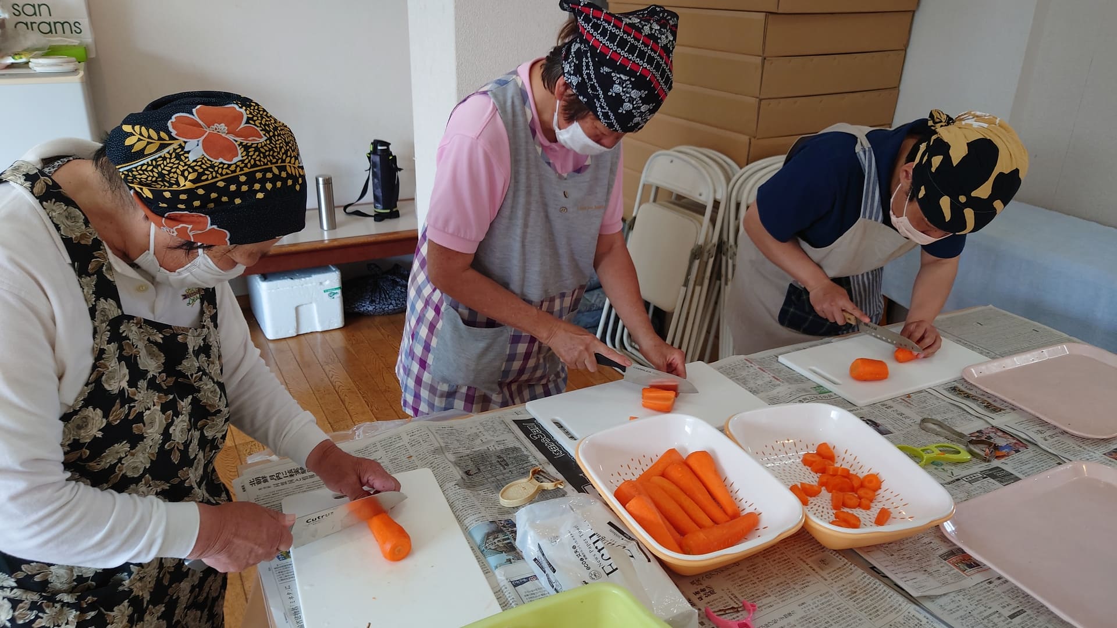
Camera distance of the kitchen knife at pixel (647, 375)? Roughly is fine. Tell me briefly. The camera is 6 feet from the kitchen knife at pixel (647, 375).
From where this photo was taken, how far away is the green handled scissors? Roughly is fine. Tell me briefly. Roughly 5 feet.
How far away does the styrofoam cooler box sit from the point where this was shot? Roughly is fine. Tell me briefly. About 12 feet.
Compare the depth of the white face mask at pixel (189, 271) and pixel (528, 86); which is closer to the camera? Tell me briefly. The white face mask at pixel (189, 271) is the nearer one.
